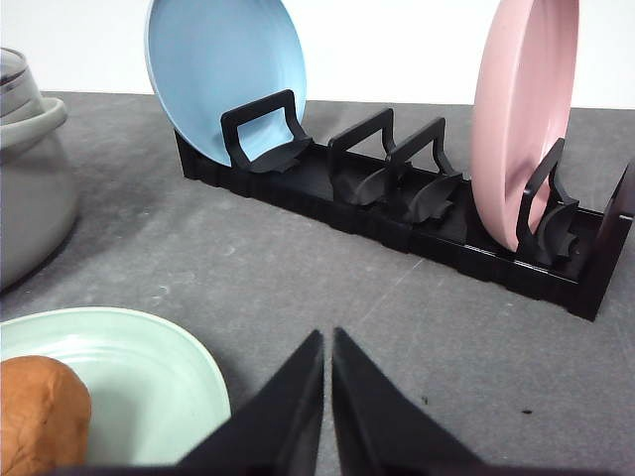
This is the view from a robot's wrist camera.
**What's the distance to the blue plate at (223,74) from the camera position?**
46.8 centimeters

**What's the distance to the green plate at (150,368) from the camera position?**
25.9 centimeters

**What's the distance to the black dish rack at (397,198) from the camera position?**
36.1 centimeters

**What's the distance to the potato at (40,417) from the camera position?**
18.0 centimeters

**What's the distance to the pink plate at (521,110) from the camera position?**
35.6 centimeters

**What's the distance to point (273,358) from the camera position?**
27.5 centimeters

